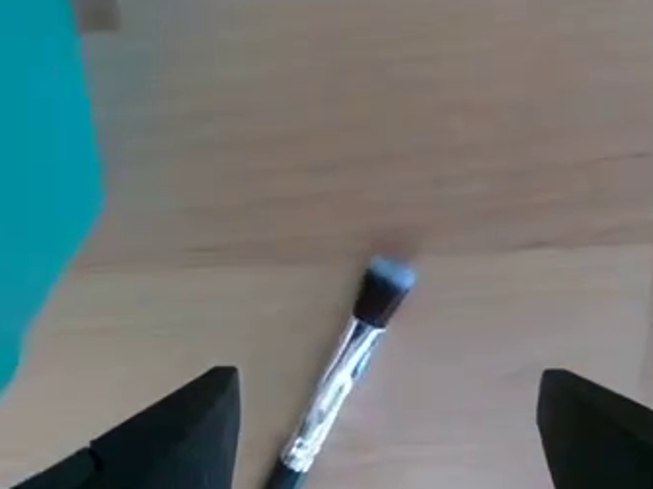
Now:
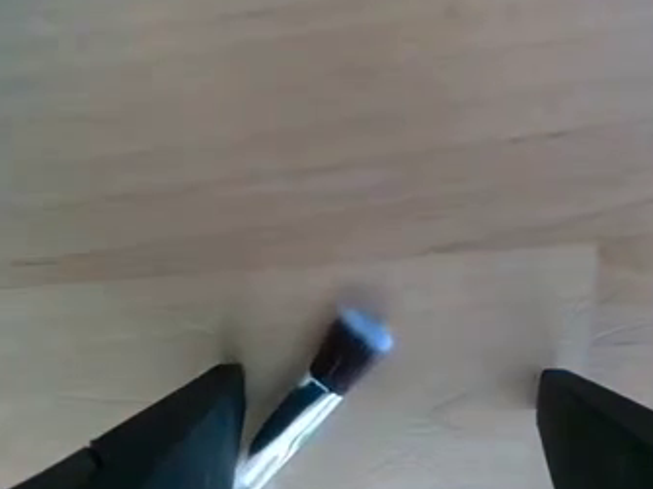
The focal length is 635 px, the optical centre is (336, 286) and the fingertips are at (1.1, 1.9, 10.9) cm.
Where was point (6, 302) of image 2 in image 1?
[183, 278]
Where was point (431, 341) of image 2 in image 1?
[510, 319]
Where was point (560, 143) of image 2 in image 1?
[630, 163]
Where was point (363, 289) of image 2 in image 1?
[455, 275]
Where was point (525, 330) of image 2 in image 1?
[593, 314]
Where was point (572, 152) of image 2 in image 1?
[639, 174]
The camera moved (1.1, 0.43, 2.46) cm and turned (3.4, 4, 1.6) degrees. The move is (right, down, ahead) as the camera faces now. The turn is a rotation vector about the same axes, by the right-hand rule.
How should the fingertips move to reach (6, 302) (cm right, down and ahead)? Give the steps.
Same point in image 1: (183, 278)
Lens distortion: small
Without the rotation = (183, 278) rotated by (-3.4, -4, -1.6) degrees = (135, 321)
Disparity in x = 135 - 6 = 129 px
Pixels from centre = 135 - 336 = -201 px
Depth = (focal length · move right - pixels from centre · move ahead) / disparity = (635 · 1.1 - (-201) · 2.46) / 129 = (698.5 - (-494.46)) / 129 = 1192.96 / 129 = 9.2 cm
Right of the camera = (x - centre x) · depth / focal length = (6 - 336) · 9.2 / 635 = -4.8 cm
Down from the camera = (y - centre y) · depth / focal length = (302 - 286) · 9.2 / 635 = 0.2 cm
Offset = (right, down, depth) - fingertips = (-4.8, 0.2, 9.2) - (1.1, 1.9, 10.9) = (-5.9, -1.7, -1.7) cm
Between the fingers? no
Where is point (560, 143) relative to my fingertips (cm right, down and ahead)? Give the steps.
Same point in image 1: (630, 163)
Lens distortion: small
Without the rotation = (630, 163) rotated by (-3.4, -4, -1.6) degrees = (572, 197)
Disparity in y = 197 - 143 = 54 px
Pixels from centre = 197 - 286 = -89 px
Depth = (focal length · move down - pixels from centre · move ahead) / disparity = (635 · 0.43 - (-89) · 2.46) / 54 = (273.05 - (-218.94)) / 54 = 491.99 / 54 = 9.1 cm
Right of the camera = (x - centre x) · depth / focal length = (560 - 336) · 9.1 / 635 = 3.2 cm
Down from the camera = (y - centre y) · depth / focal length = (143 - 286) · 9.1 / 635 = -2.0 cm
Offset = (right, down, depth) - fingertips = (3.2, -2.0, 9.1) - (1.1, 1.9, 10.9) = (2.1, -3.9, -1.8) cm
Between the fingers? no
